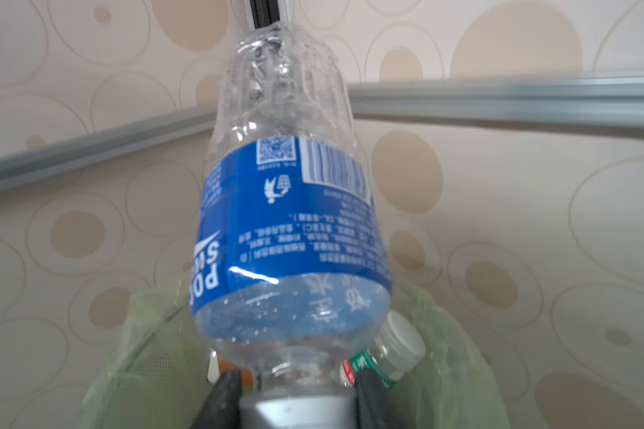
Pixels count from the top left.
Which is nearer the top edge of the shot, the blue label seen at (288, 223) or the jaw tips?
The blue label seen at (288, 223).
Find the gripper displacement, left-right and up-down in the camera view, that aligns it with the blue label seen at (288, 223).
Left: 0 cm, up: 4 cm.
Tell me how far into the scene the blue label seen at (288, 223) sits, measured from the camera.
9 cm.
